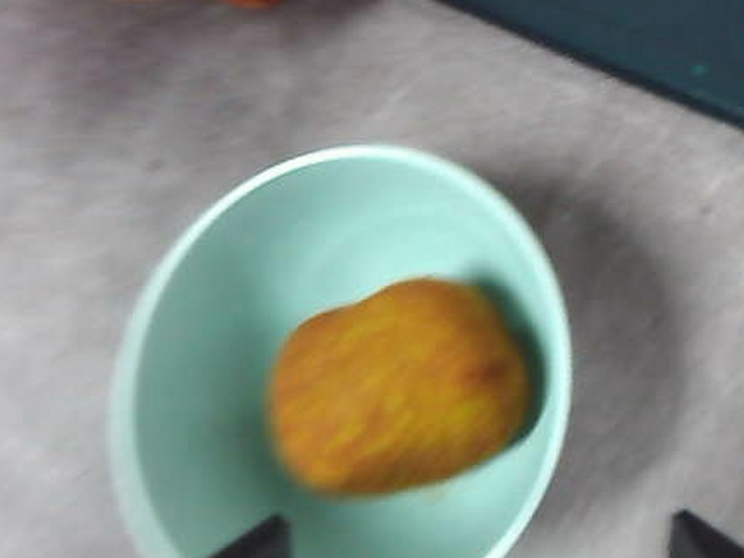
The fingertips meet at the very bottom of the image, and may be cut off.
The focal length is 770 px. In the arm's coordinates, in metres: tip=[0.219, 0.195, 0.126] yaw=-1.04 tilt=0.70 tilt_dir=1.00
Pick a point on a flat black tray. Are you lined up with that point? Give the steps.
Flat black tray: pixel (739, 45)
Going straight down, the gripper lands at: (608, 542)
Error right in the image ≈ 0.044 m
Error up in the image ≈ 0.140 m
Image right, in the arm's axes = (cos(yaw), sin(yaw)) = (cos(-1.04), sin(-1.04)) = (0.506, -0.862)
Image up, in the arm's axes = (-sin(yaw), cos(yaw)) = (0.862, 0.506)
Move = error right × image right + error up × image up = 0.044 × (0.506, -0.862) + 0.140 × (0.862, 0.506) = (0.143, 0.033) m
Goal = tip + move = (0.219, 0.195) + (0.143, 0.033) = (0.362, 0.228) m
Length of the move = √(0.143² + 0.033²) = 0.147 m
Lined up (within 0.02 m)? 0.147 ≥ 0.02, so no
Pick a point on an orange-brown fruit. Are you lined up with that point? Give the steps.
Orange-brown fruit: pixel (400, 388)
Going straight down, the gripper lands at: (608, 542)
Error right in the image ≈ -0.042 m
Error up in the image ≈ 0.037 m
Image right, in the arm's axes = (cos(yaw), sin(yaw)) = (cos(-1.04), sin(-1.04)) = (0.506, -0.862)
Image up, in the arm's axes = (-sin(yaw), cos(yaw)) = (0.862, 0.506)
Move = error right × image right + error up × image up = -0.042 × (0.506, -0.862) + 0.037 × (0.862, 0.506) = (0.011, 0.055) m
Goal = tip + move = (0.219, 0.195) + (0.011, 0.055) = (0.230, 0.250) m
Length of the move = √(0.011² + 0.055²) = 0.056 m
Lined up (within 0.02 m)? 0.056 ≥ 0.02, so no
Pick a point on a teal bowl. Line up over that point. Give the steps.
Teal bowl: pixel (186, 338)
Going straight down, the gripper lands at: (608, 542)
Error right in the image ≈ -0.106 m
Error up in the image ≈ 0.054 m
Image right, in the arm's axes = (cos(yaw), sin(yaw)) = (cos(-1.04), sin(-1.04)) = (0.506, -0.862)
Image up, in the arm's axes = (-sin(yaw), cos(yaw)) = (0.862, 0.506)
Move = error right × image right + error up × image up = -0.106 × (0.506, -0.862) + 0.054 × (0.862, 0.506) = (-0.007, 0.119) m
Goal = tip + move = (0.219, 0.195) + (-0.007, 0.119) = (0.212, 0.314) m
Length of the move = √((-0.007)² + 0.119²) = 0.119 m
Lined up before moving (within 0.02 m)? 0.119 ≥ 0.02, so no
